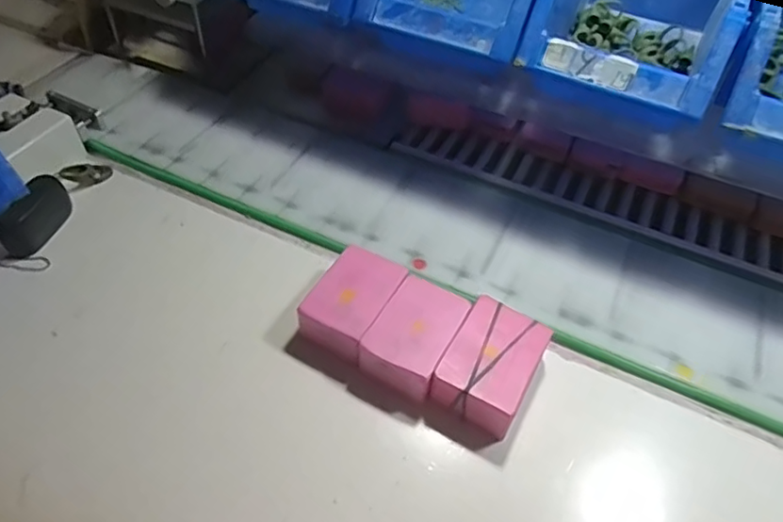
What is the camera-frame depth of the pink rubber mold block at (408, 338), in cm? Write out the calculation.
Opposite edges: (435, 285), (386, 384)
Actual size parallel to the image plane ≈ 7.3 cm
Apparent size = √((435 - 386)² + (384 - 285)²) = 110 px
Focal length ≈ 590 px
Depth = focal length × actual size / apparent size = 590 × 7.3 / 110 = 39.2 cm
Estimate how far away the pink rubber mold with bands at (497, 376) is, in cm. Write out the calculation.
Opposite edges: (520, 313), (464, 419)
Actual size parallel to the image plane ≈ 7.6 cm
Apparent size = √((520 - 464)² + (419 - 313)²) = 120 px
Depth = focal length × actual size / apparent size = 590 × 7.6 / 120 = 37.4 cm
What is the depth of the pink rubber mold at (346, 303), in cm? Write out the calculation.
Opposite edges: (374, 253), (319, 345)
Actual size parallel to the image plane ≈ 7.3 cm
Apparent size = √((374 - 319)² + (345 - 253)²) = 107 px
Depth = focal length × actual size / apparent size = 590 × 7.3 / 107 = 40.3 cm
